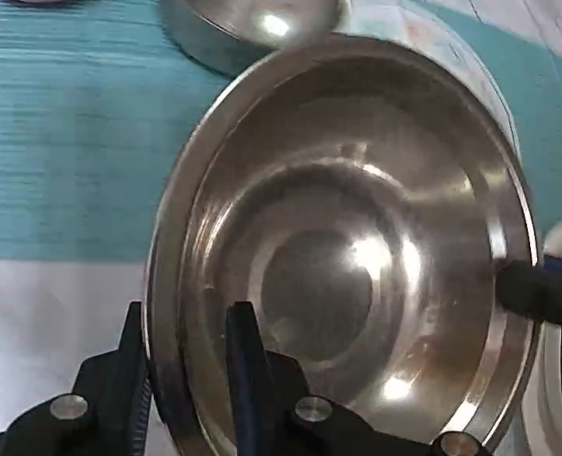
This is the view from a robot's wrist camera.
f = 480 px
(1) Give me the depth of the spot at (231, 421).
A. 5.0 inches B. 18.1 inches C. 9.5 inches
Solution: A.
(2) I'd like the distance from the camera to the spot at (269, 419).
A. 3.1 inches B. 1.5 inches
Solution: A.
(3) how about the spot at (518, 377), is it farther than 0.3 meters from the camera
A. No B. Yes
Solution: A.
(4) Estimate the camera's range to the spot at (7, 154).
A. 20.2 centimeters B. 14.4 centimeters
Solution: A.
